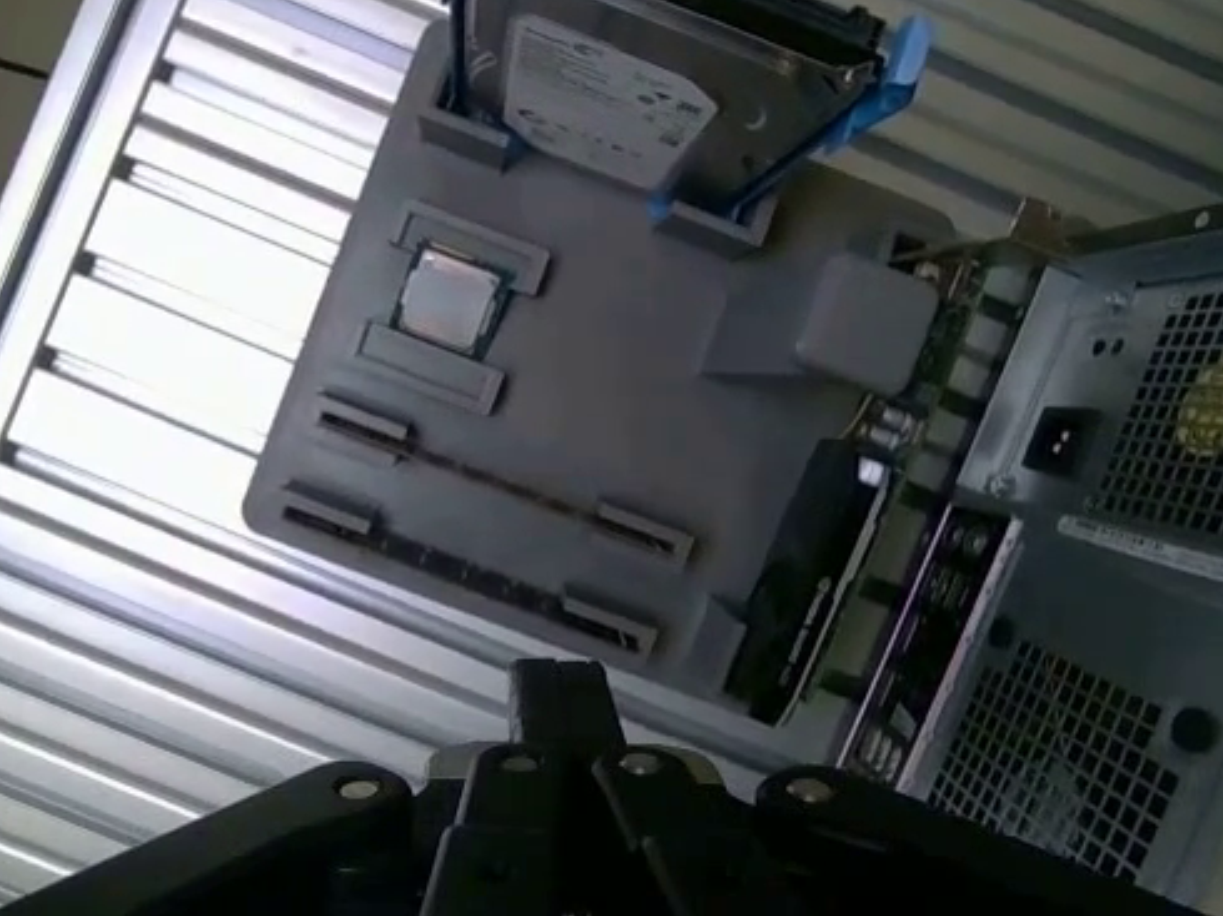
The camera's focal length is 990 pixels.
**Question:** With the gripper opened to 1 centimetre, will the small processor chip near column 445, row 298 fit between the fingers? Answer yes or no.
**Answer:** No.

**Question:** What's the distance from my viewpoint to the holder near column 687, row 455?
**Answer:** 37.1 centimetres.

